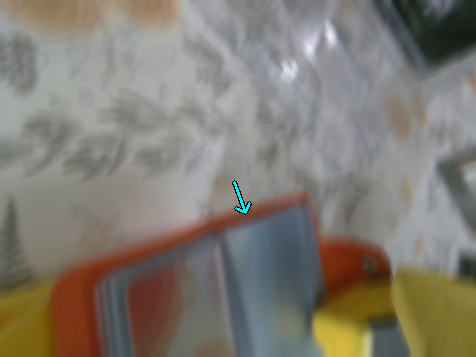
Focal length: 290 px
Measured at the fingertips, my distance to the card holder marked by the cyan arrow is 0.06 m.
